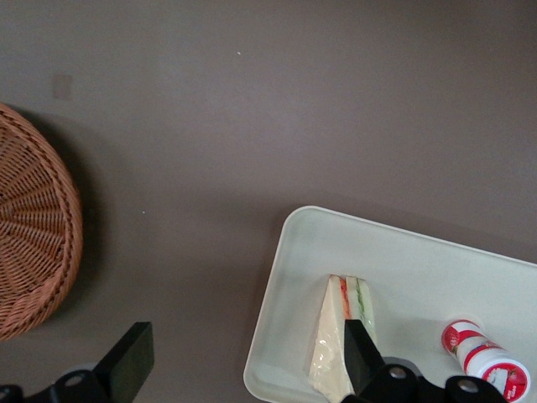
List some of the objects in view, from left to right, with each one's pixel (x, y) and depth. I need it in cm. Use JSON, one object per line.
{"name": "brown wicker basket", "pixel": [41, 220], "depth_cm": 39.7}
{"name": "wrapped sandwich", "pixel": [346, 297], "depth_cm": 38.1}
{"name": "white tray", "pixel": [418, 284], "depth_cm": 40.1}
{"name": "red and white bottle", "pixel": [477, 356], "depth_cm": 33.7}

